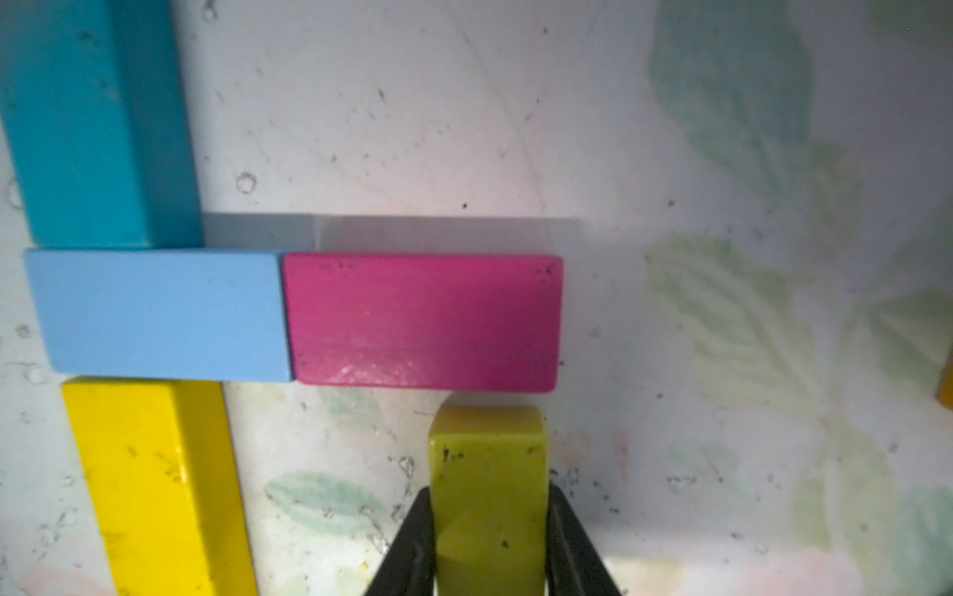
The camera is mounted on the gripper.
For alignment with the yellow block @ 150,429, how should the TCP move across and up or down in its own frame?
Translate 0.085 m to the left and 0.025 m up.
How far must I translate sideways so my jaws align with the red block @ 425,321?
Approximately 0.016 m to the left.
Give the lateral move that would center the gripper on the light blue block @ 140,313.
Around 0.080 m to the left.
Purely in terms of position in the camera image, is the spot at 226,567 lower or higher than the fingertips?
In the camera image, the spot at 226,567 appears lower than the fingertips.
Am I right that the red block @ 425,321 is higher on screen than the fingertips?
Yes.
